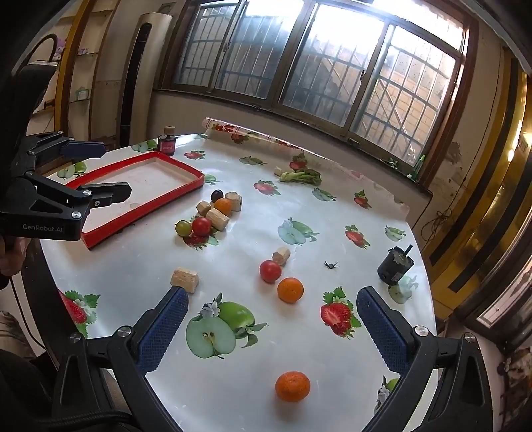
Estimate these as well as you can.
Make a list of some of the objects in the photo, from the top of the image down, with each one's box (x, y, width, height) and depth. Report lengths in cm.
- small dark bottle: [157, 126, 19, 30], 51.0 cm
- red rectangular tray: [67, 152, 137, 97], 47.2 cm
- green leafy vegetable: [280, 168, 41, 18], 64.6 cm
- beige food chunk: [225, 192, 17, 20], 40.1 cm
- orange tangerine: [214, 198, 18, 19], 37.4 cm
- beige food chunk: [196, 201, 15, 16], 36.2 cm
- beige food chunk: [206, 208, 23, 23], 34.6 cm
- red tomato: [191, 217, 21, 20], 32.0 cm
- green grape: [175, 220, 17, 17], 30.7 cm
- black cup: [377, 246, 37, 39], 35.4 cm
- beige food chunk: [272, 247, 18, 19], 32.4 cm
- red tomato: [259, 260, 23, 23], 29.0 cm
- beige food chunk: [171, 267, 28, 27], 23.2 cm
- orange tangerine: [277, 277, 27, 26], 26.9 cm
- orange tangerine: [275, 371, 35, 31], 15.8 cm

